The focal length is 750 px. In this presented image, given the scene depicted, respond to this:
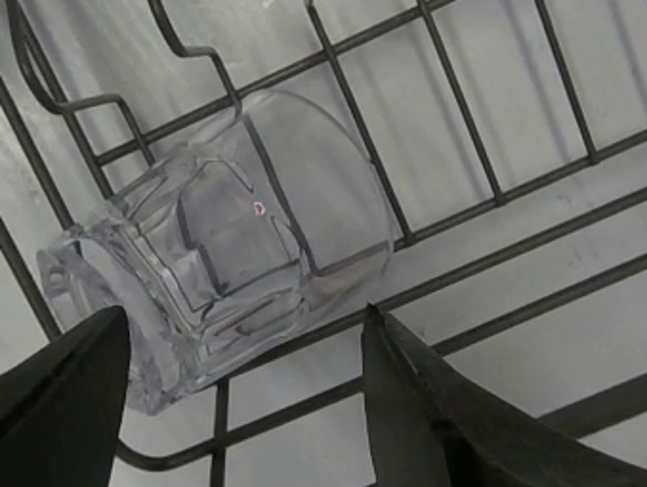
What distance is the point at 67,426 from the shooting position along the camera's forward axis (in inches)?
4.06

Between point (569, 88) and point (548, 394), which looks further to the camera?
point (548, 394)

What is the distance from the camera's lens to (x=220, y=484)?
176mm

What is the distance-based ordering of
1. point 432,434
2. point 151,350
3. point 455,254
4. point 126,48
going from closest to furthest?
1. point 432,434
2. point 151,350
3. point 126,48
4. point 455,254

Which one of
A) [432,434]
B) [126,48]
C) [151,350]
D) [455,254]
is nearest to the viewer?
[432,434]

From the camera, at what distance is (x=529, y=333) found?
269 mm

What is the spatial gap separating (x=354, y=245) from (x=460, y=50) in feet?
0.236

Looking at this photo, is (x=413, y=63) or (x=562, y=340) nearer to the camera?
(x=413, y=63)

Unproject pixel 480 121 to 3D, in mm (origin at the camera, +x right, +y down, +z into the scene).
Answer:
(51, -40, 249)

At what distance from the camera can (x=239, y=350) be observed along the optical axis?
0.181m

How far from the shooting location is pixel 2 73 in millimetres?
233

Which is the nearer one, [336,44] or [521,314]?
[336,44]

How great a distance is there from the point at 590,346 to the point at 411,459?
0.641ft

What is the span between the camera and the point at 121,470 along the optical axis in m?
0.271

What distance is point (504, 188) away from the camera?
255mm

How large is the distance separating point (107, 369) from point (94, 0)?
5.73 inches

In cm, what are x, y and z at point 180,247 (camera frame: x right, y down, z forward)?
(-3.3, 0.1, 17.2)

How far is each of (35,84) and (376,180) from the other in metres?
0.114

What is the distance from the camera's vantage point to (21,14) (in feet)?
0.751

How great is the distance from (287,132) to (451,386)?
0.513 ft

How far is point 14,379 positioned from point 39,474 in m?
0.016

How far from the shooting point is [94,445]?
0.388 ft

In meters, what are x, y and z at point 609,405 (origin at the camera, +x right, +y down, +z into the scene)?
(0.057, 0.032, 0.153)
